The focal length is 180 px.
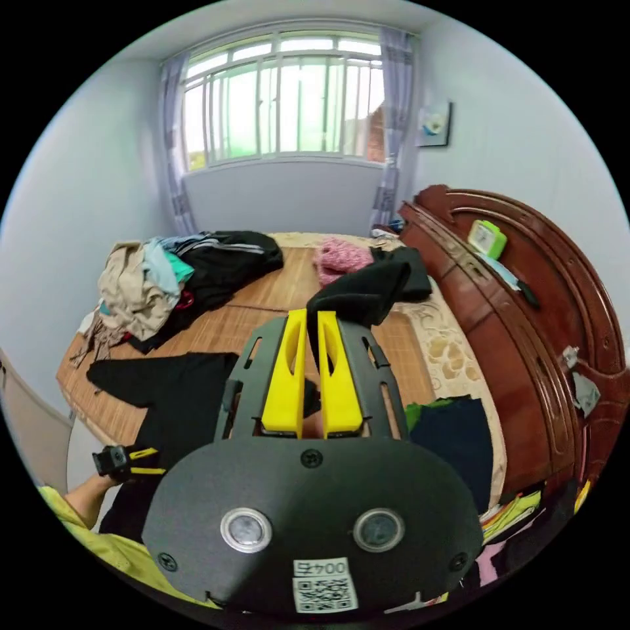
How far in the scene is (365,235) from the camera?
2244 mm

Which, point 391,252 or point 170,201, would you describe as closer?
point 391,252

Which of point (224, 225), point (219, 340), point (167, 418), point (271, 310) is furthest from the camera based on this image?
point (224, 225)

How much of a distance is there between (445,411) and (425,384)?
150 millimetres

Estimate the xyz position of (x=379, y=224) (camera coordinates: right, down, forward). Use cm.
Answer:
(80.2, -120.1, 206.9)

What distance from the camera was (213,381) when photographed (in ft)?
1.908

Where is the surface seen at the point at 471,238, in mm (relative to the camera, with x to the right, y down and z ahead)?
(891, -459, 763)

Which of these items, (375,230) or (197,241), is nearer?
(197,241)

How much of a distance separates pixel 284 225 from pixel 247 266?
1.618m

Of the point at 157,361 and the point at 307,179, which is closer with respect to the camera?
the point at 157,361

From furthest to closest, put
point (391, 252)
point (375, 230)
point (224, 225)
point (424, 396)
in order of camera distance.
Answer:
point (224, 225) > point (375, 230) > point (391, 252) > point (424, 396)

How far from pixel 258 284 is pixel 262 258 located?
15.6 cm

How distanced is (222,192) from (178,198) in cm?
72.4

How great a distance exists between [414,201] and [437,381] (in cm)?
181.6

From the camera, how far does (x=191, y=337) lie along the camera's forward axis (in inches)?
28.76

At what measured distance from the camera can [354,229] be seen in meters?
2.226

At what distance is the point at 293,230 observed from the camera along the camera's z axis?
7.503ft

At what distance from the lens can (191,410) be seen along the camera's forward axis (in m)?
0.485

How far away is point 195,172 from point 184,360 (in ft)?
9.126

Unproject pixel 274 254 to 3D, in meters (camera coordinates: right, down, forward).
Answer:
(-0.277, -0.418, 1.141)

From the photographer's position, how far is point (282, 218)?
2.189 m

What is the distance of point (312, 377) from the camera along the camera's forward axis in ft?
1.921

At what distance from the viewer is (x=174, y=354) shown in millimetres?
660
